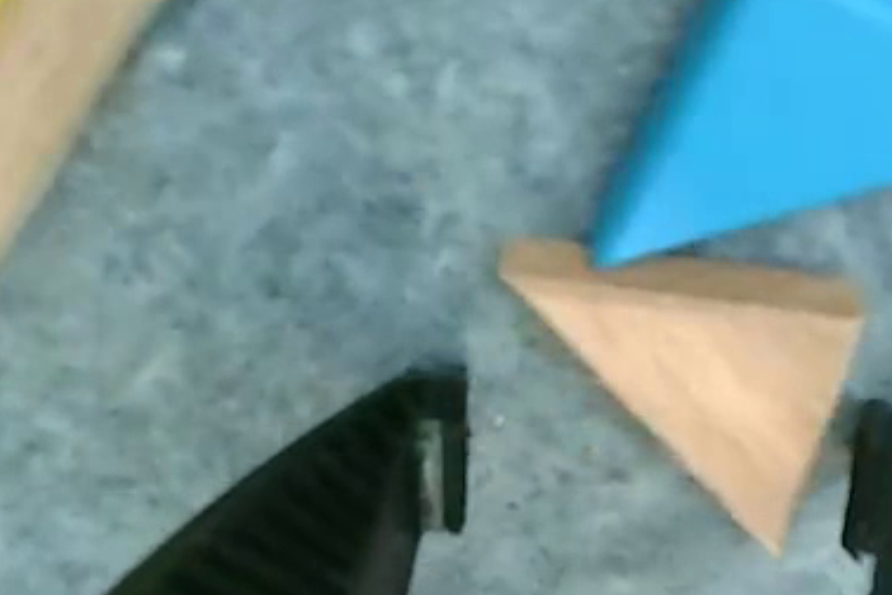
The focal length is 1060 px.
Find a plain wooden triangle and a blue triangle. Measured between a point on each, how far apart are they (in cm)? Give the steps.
Plain wooden triangle: pixel (727, 355), depth: about 10.2 cm
Blue triangle: pixel (827, 83), depth: about 8.7 cm
Offset in the image plane: about 2.5 cm
Depth offset = 10.2 - 8.7 = 1.5 cm
Distance = sqrt(offset in the image plane^2 + depth offset^2) = sqrt(2.5^2 + 1.5^2) = 2.9 cm
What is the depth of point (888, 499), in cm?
9.8
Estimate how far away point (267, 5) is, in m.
0.096
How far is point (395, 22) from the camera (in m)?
0.096
